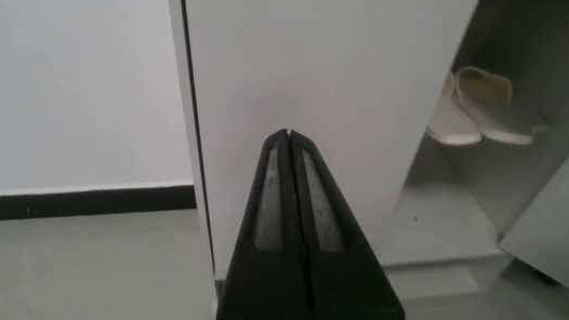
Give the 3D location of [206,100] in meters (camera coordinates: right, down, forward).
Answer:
(-0.068, -0.051, 0.300)

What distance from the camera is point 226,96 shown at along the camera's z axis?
0.993 ft

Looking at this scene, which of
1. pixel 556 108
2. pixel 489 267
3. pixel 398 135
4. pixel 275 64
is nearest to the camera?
pixel 275 64

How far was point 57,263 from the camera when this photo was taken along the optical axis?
0.649m

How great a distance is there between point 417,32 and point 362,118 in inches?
3.48

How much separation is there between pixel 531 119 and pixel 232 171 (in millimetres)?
420

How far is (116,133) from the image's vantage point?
2.036ft

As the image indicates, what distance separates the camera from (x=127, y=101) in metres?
0.583

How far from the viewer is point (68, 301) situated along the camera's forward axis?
604mm

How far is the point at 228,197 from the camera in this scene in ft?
1.257

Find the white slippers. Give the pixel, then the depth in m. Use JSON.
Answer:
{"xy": [483, 110], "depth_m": 0.488}

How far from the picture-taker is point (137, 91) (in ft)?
1.884

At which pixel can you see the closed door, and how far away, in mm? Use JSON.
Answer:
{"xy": [326, 56], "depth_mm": 298}

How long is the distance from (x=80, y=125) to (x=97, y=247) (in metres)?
0.246

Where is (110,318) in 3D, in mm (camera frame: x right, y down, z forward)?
(-299, 273, 591)

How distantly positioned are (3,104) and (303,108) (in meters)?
0.529

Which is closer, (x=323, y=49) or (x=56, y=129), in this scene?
(x=323, y=49)

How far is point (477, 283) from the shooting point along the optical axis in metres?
0.674

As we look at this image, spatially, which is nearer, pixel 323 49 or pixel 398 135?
pixel 323 49
